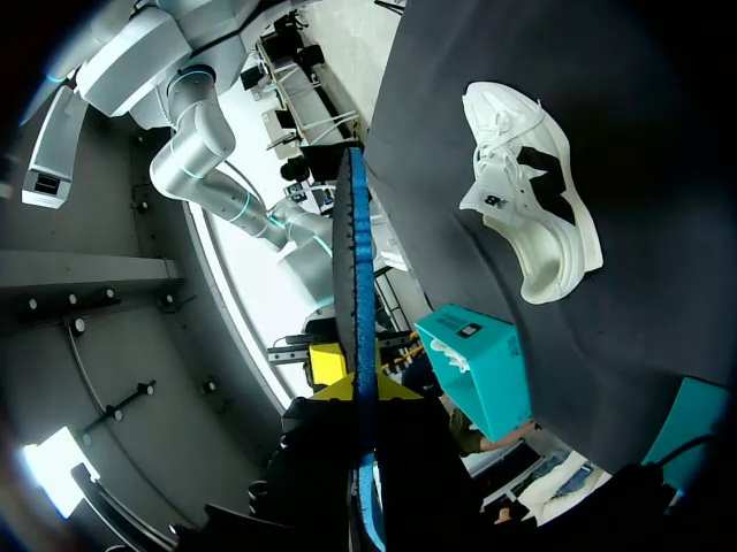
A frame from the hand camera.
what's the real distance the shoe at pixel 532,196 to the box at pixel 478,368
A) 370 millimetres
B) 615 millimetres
A) 370 millimetres
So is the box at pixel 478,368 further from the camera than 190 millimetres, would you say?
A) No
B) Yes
B) Yes
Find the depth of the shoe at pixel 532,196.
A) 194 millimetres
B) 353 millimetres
A) 194 millimetres
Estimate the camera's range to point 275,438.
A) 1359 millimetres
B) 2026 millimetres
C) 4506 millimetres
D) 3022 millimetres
D) 3022 millimetres
